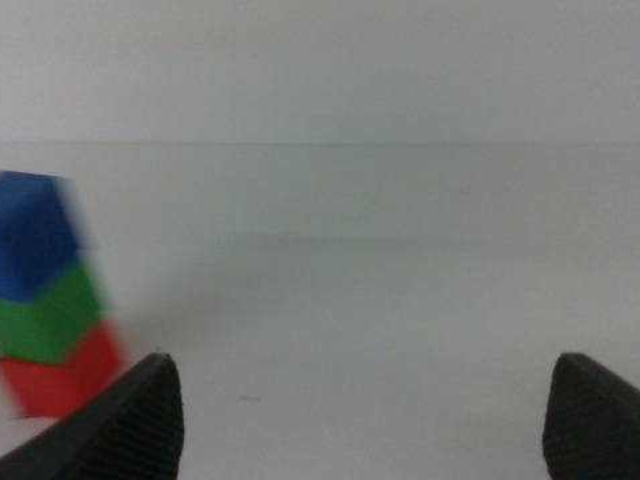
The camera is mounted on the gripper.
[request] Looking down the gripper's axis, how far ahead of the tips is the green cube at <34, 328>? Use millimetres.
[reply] The green cube at <34, 328>: 196 mm.
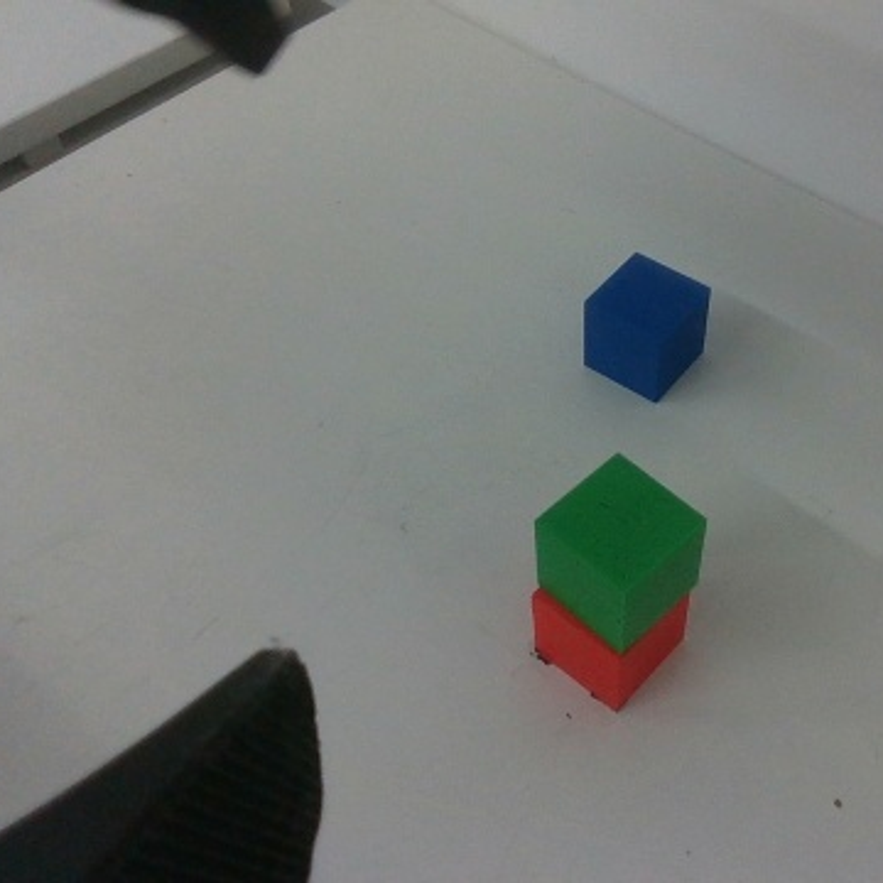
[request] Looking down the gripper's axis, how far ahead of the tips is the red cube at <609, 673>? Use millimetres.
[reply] The red cube at <609, 673>: 313 mm.
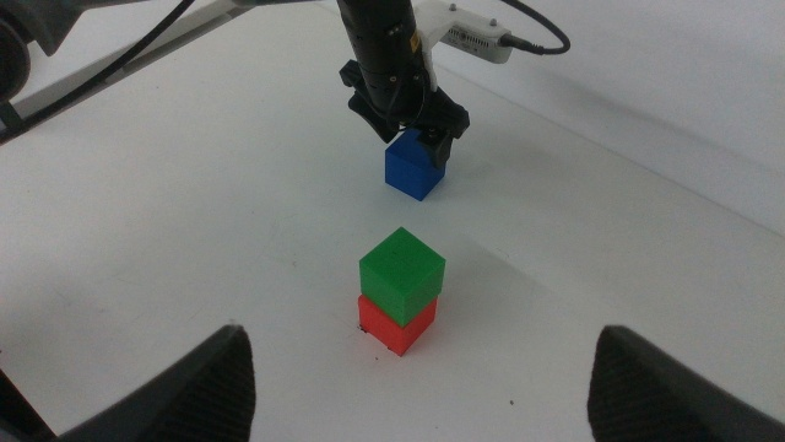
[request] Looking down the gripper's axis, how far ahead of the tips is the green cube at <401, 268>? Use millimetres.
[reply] The green cube at <401, 268>: 291 mm.
